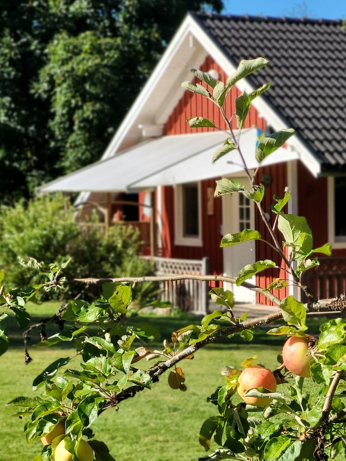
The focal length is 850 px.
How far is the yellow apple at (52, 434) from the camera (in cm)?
202.5
